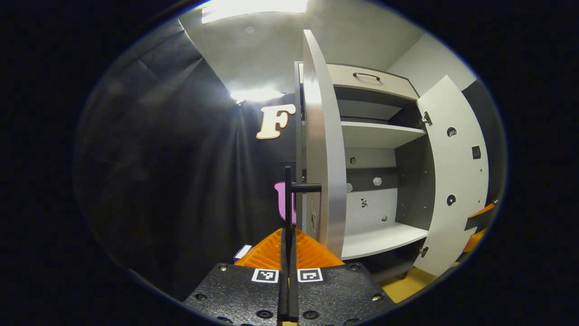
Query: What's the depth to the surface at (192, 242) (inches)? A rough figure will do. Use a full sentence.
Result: The distance between the lens and the surface at (192, 242) is 19 inches.
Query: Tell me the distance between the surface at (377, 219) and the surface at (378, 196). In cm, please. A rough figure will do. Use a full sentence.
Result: The straight-line distance between the surface at (377, 219) and the surface at (378, 196) is 14 centimeters.
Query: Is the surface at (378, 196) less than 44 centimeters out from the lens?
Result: nope
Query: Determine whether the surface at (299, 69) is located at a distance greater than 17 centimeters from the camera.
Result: yep
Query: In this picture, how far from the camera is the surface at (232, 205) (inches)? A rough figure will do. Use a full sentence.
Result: The surface at (232, 205) lies at roughly 33 inches from the camera.
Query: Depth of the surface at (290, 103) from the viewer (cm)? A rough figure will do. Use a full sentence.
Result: The distance from the camera to the surface at (290, 103) is 101 centimeters.
